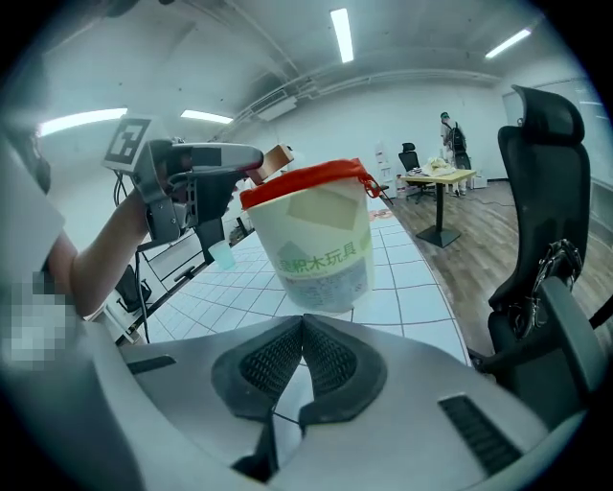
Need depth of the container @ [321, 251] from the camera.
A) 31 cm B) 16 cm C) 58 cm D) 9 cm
B) 16 cm
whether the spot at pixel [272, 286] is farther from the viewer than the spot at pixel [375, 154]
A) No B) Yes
A) No
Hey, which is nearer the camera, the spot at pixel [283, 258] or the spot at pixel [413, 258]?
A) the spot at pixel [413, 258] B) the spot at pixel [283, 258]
B) the spot at pixel [283, 258]
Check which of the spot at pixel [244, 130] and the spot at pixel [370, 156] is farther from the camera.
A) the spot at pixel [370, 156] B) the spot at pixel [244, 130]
B) the spot at pixel [244, 130]
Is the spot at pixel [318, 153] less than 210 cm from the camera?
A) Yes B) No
B) No
